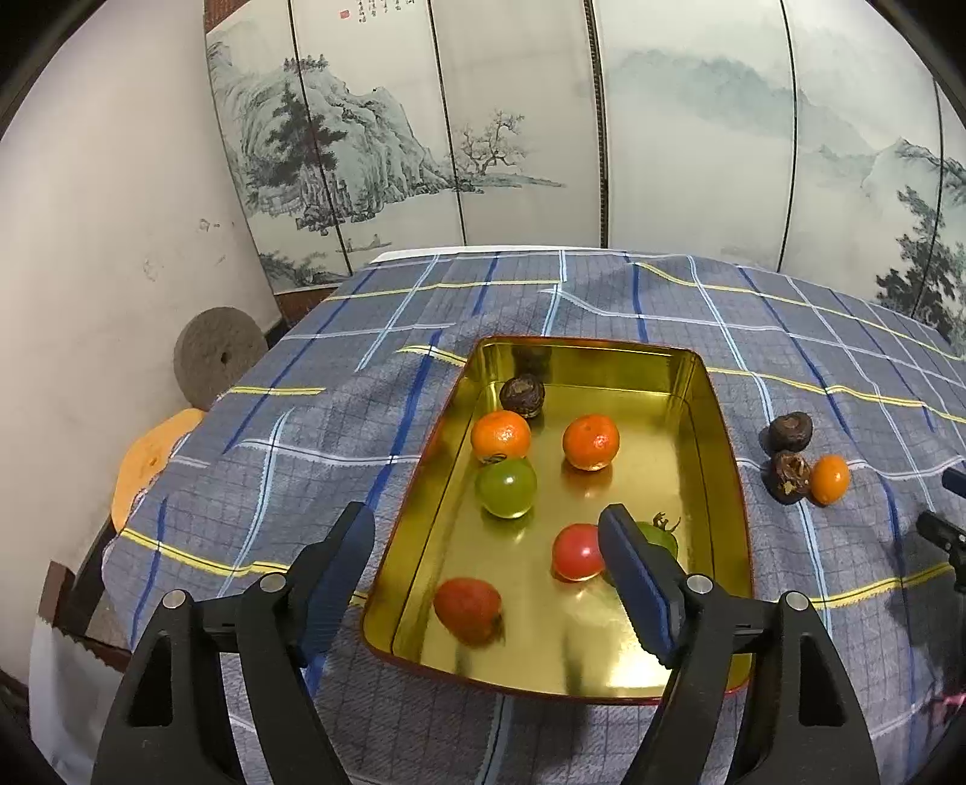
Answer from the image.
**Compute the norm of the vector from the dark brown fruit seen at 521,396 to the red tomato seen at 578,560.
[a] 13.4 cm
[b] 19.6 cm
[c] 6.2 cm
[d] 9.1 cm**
[a]

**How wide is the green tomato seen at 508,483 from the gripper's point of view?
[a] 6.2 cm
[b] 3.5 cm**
[b]

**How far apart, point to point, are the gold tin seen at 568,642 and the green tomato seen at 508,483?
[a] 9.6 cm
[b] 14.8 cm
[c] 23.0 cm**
[a]

